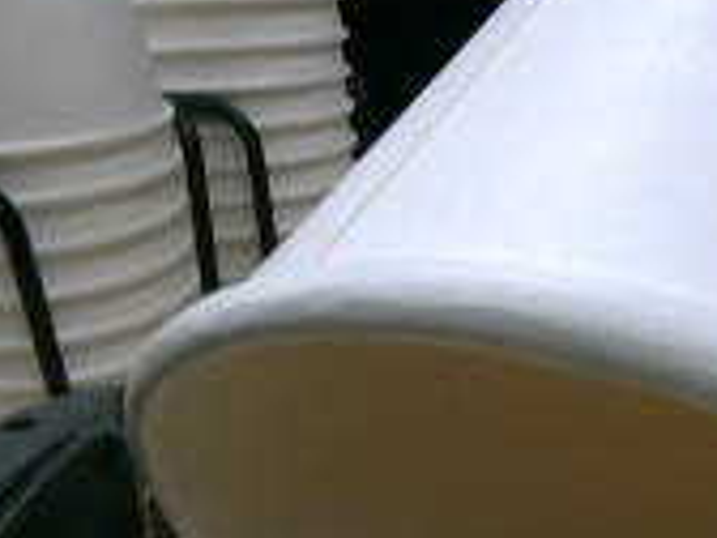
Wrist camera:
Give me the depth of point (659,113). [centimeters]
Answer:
Around 6.5 cm.
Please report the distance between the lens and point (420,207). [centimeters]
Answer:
Around 6.5 cm.
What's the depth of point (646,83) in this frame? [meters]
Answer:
Around 0.068 m.
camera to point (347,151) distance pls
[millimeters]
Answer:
Around 379 mm.
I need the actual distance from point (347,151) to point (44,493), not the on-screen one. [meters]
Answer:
Around 0.310 m.
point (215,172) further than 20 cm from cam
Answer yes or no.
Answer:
Yes.
